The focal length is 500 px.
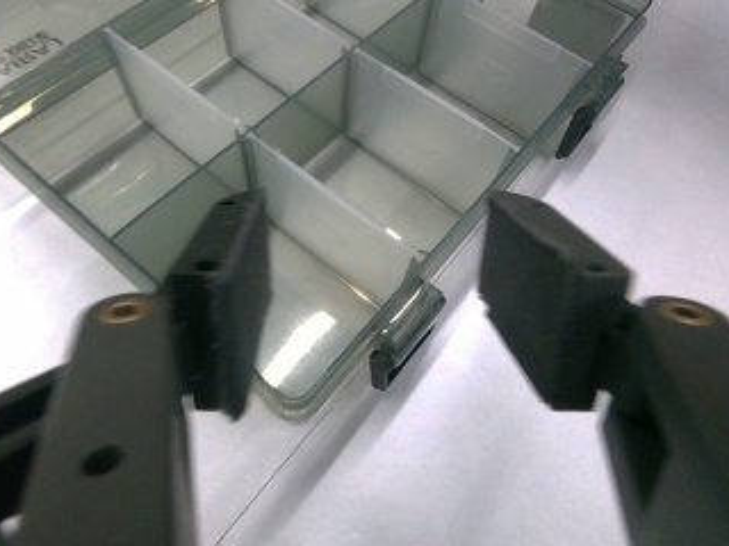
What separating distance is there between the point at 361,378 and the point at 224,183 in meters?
0.073

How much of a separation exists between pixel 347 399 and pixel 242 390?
0.070 m

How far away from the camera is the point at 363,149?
193mm

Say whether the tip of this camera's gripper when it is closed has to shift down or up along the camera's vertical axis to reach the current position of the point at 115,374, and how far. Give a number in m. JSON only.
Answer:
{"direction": "down", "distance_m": 0.017}

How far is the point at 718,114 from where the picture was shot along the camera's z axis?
0.223m

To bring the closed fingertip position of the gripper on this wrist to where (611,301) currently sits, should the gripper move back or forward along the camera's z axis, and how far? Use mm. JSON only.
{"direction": "back", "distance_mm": 32}

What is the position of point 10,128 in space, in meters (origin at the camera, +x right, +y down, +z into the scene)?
(-0.108, -0.044, 0.145)

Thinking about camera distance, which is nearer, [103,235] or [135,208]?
[103,235]

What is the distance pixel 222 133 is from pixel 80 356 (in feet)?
0.333

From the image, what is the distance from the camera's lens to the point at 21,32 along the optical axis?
204 mm

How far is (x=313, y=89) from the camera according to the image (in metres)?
0.155

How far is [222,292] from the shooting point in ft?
0.247

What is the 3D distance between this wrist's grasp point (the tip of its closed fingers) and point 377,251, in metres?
0.030

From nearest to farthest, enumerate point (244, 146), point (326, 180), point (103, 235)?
point (103, 235), point (244, 146), point (326, 180)

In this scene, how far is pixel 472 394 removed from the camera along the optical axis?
156 millimetres

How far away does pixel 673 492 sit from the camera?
5.7 cm

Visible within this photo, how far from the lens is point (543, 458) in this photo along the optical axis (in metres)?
0.150

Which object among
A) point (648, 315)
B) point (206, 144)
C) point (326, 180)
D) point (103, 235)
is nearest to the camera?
point (648, 315)

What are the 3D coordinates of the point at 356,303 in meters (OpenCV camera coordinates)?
(-0.003, 0.010, 0.164)

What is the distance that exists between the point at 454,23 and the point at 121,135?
0.436ft

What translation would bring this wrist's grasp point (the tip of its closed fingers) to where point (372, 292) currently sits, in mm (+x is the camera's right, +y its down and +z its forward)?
(2, 11, 52)

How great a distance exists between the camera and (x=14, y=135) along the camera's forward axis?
18.1 cm

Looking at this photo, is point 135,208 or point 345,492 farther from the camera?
point 135,208

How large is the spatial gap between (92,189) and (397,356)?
0.416 feet

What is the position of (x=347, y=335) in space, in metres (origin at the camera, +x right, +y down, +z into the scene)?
(-0.006, 0.020, 0.159)

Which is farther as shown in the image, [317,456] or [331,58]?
[331,58]

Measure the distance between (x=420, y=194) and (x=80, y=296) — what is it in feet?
0.403
